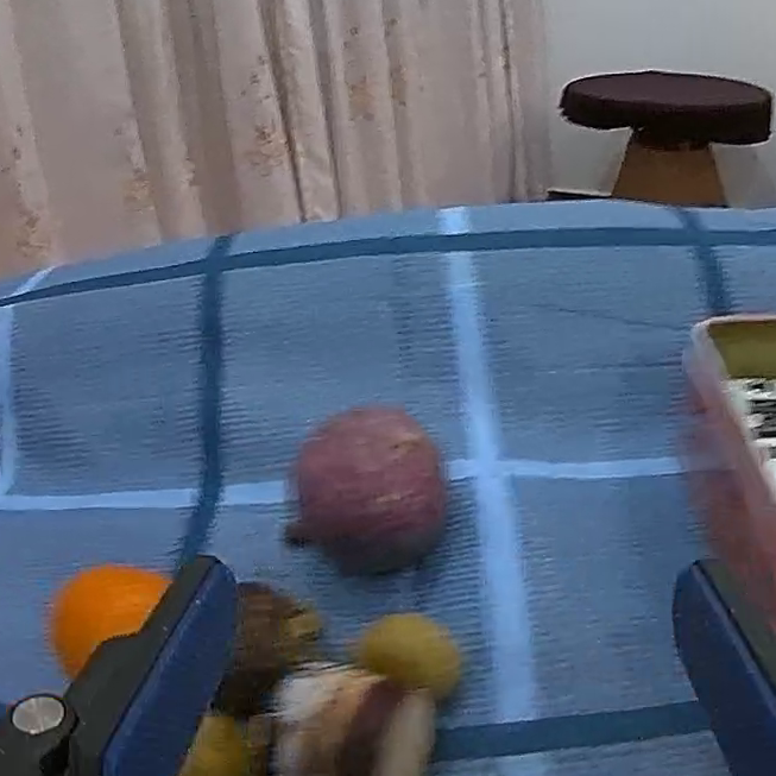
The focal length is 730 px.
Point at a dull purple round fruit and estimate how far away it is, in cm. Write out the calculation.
Pixel: (367, 481)
Edge pixels: (361, 574), (378, 407)
Apparent size = √((378 - 361)² + (574 - 407)²) = 168 px
True size ≈ 5.0 cm
Distance = focal length · true size / apparent size = 730 · 5.0 / 168 = 21.7 cm
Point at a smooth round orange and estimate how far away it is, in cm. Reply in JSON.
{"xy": [102, 599], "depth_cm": 16.2}
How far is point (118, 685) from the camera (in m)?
0.079
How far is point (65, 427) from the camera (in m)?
0.282
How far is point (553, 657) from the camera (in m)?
0.188
